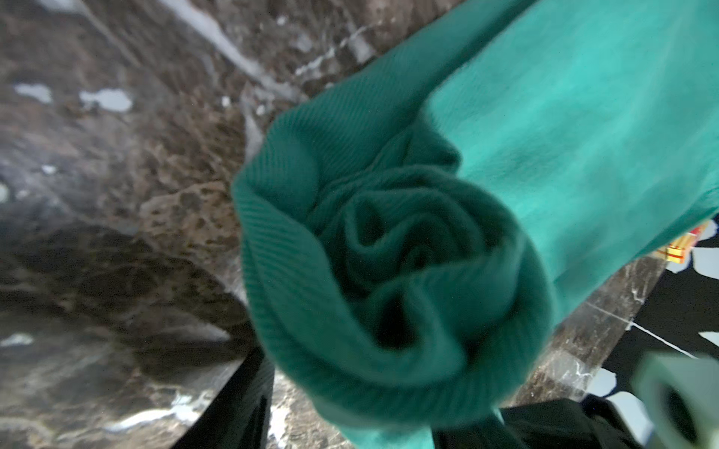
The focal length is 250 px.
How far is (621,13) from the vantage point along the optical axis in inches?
4.03

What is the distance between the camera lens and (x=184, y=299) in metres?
0.080

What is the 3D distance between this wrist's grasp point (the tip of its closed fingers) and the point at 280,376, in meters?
0.037

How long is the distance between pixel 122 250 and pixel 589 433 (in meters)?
0.225

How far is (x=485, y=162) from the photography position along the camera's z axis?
0.101 metres

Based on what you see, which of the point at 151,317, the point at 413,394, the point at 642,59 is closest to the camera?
the point at 413,394

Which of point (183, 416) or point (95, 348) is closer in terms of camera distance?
point (95, 348)

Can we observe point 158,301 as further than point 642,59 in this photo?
No

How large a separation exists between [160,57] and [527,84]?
0.118m

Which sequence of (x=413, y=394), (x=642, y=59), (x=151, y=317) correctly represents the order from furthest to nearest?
(x=642, y=59) > (x=151, y=317) > (x=413, y=394)

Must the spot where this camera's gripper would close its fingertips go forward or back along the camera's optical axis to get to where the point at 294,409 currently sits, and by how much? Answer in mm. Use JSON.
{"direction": "forward", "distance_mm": 25}

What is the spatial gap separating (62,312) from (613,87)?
0.219 m

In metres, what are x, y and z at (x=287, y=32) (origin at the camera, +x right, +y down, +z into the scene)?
(-0.019, -0.049, 0.071)

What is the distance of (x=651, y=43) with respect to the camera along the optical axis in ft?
0.384

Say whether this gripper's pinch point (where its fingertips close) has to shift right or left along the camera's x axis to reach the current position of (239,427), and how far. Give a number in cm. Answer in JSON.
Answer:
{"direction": "left", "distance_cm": 2.8}

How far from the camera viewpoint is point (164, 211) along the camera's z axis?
2.76 inches

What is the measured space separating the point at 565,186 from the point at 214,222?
0.158 m

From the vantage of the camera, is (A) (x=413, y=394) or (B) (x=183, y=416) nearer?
(A) (x=413, y=394)

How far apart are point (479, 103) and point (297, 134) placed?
6.6 cm

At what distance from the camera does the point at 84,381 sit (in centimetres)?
7.3

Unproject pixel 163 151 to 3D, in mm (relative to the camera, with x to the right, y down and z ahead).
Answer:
(-50, -17, 66)

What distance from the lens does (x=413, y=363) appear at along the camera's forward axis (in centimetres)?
5.7

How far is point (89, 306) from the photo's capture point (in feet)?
0.225

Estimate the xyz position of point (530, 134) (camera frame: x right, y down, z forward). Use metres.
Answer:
(0.073, -0.033, 0.104)

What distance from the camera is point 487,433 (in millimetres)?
56

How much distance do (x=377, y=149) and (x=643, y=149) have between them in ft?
0.597

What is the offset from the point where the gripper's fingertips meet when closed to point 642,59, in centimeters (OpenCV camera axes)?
(13.6, -12.1, 2.3)
